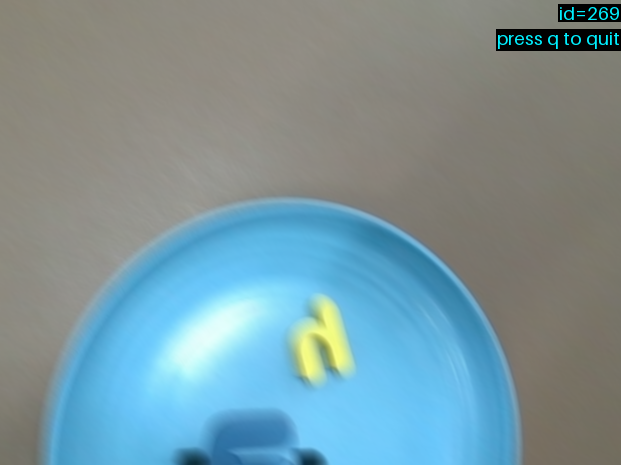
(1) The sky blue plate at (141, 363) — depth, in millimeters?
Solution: 222 mm
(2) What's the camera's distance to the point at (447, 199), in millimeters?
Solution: 292 mm
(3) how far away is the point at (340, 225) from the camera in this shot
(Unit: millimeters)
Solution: 248 mm
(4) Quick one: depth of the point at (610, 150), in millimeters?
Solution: 334 mm
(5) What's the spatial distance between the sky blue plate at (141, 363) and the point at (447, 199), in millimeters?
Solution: 171 mm
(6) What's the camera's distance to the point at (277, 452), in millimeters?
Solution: 229 mm
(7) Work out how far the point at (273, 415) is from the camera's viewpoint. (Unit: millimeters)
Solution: 146 mm
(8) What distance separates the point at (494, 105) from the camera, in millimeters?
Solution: 314 mm
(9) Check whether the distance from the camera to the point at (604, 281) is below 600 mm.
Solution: yep
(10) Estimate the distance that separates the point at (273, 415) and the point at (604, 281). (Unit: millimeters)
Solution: 241 mm
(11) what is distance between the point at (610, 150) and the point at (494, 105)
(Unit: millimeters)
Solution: 79 mm
